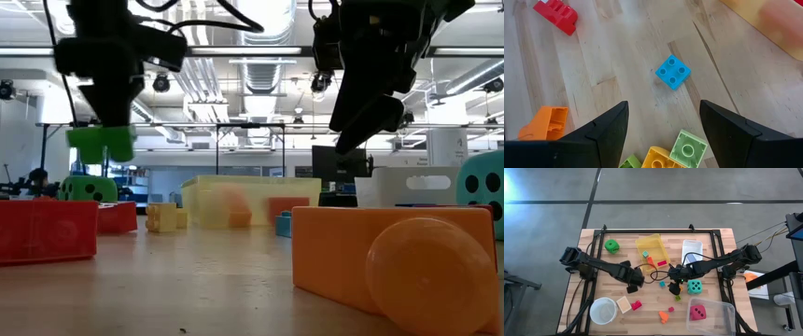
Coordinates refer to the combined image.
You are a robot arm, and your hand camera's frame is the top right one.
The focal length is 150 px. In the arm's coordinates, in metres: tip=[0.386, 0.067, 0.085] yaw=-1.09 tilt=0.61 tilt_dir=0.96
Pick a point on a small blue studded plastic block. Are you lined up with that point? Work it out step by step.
Small blue studded plastic block: at (672, 71)
Spot straight below the gripper: (683, 109)
Error right in the image: about -0.009 m
Error up in the image: about 0.045 m
Image right, in the arm's axes = (cos(yaw), sin(yaw)) = (cos(-1.09), sin(-1.09)) = (0.462, -0.887)
Image up, in the arm's axes = (-sin(yaw), cos(yaw)) = (0.887, 0.462)
Move = error right * image right + error up * image up = -0.009 * (0.462, -0.887) + 0.045 * (0.887, 0.462) = (0.036, 0.029) m
Goal = tip + move = (0.386, 0.067) + (0.036, 0.029) = (0.422, 0.096) m
Length of the move = sqrt(0.036^2 + 0.029^2) = 0.046 m
Lined up (within 0.02 m)? 0.046 >= 0.02, so no
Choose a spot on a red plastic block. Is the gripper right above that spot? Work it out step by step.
Red plastic block: at (556, 17)
Spot straight below the gripper: (683, 109)
Error right in the image: about -0.188 m
Error up in the image: about 0.142 m
Image right, in the arm's axes = (cos(yaw), sin(yaw)) = (cos(-1.09), sin(-1.09)) = (0.462, -0.887)
Image up, in the arm's axes = (-sin(yaw), cos(yaw)) = (0.887, 0.462)
Move = error right * image right + error up * image up = -0.188 * (0.462, -0.887) + 0.142 * (0.887, 0.462) = (0.039, 0.232) m
Goal = tip + move = (0.386, 0.067) + (0.039, 0.232) = (0.425, 0.299) m
Length of the move = sqrt(0.039^2 + 0.232^2) = 0.235 m
Lined up (within 0.02 m)? 0.235 >= 0.02, so no
